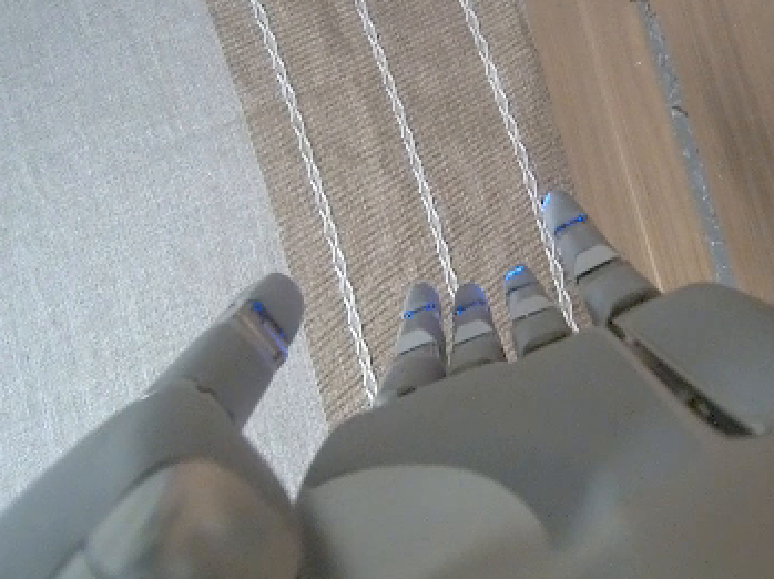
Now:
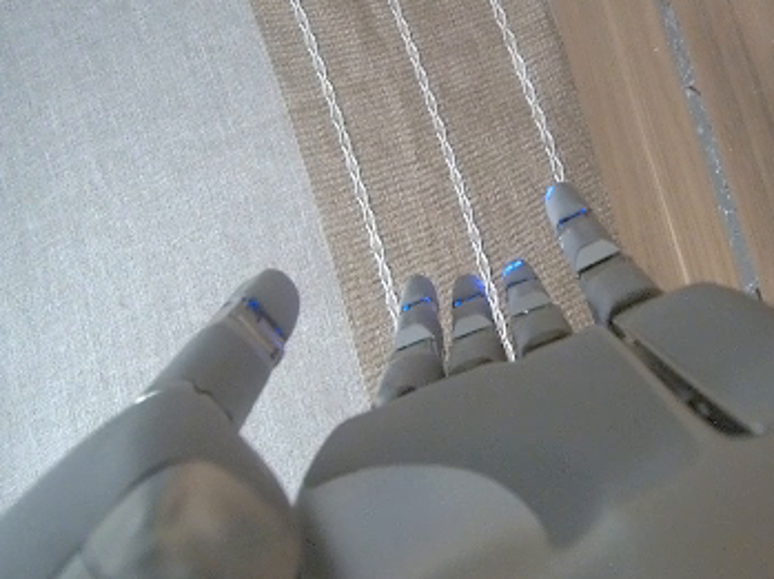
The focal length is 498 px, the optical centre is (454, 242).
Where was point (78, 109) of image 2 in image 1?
[8, 106]
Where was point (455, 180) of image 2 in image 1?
[424, 193]
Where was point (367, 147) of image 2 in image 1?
[330, 155]
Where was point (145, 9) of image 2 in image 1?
out of view
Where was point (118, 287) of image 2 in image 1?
[50, 303]
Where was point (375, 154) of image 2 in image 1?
[339, 162]
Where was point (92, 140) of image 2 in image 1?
[23, 140]
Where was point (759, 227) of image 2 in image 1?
[751, 263]
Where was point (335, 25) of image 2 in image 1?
[297, 24]
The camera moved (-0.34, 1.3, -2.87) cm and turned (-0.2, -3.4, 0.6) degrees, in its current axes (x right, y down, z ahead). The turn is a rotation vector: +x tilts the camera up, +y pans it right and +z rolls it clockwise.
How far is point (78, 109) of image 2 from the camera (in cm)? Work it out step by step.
Match in image 1: (8, 106)
Lens distortion: small, but non-square pixels can throw off triangulation
Depth ≈ 59.5 cm
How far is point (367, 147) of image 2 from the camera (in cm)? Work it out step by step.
Match in image 1: (330, 155)
Lens distortion: small, but non-square pixels can throw off triangulation
Depth ≈ 54.7 cm
